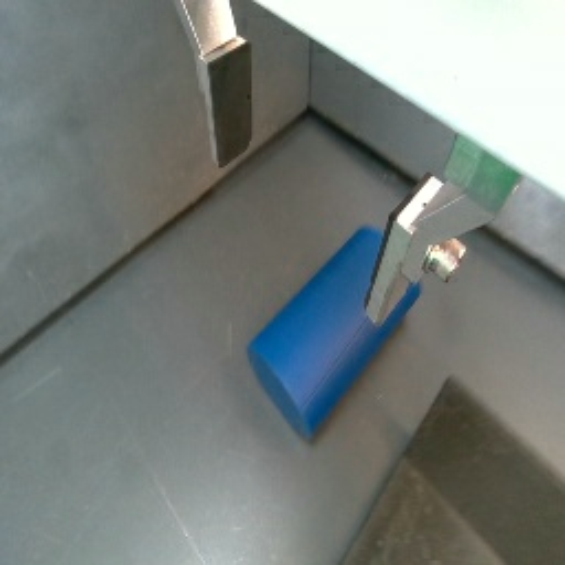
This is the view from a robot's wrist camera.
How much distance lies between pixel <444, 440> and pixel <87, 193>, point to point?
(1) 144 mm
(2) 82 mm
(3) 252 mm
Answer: (3) 252 mm
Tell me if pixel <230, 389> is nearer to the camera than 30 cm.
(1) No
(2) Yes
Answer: (2) Yes
